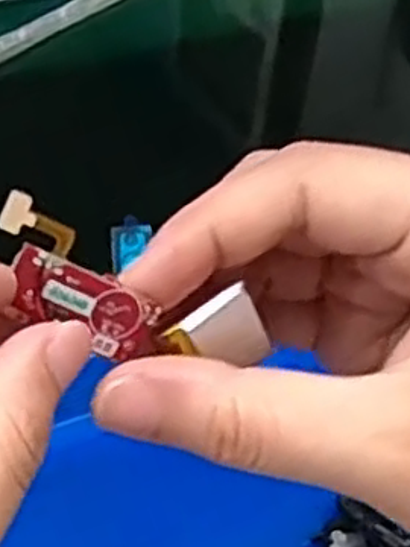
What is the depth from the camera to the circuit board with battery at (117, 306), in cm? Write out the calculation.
Edge pixels: (0, 228), (269, 339)
True size across the view ≈ 5.5 cm
Size in the image = √((269 - 0)² + (339 - 228)²) = 291 px
Focal length ≈ 930 px
Distance = focal length · true size / size in the image = 930 · 5.5 / 291 = 17.6 cm
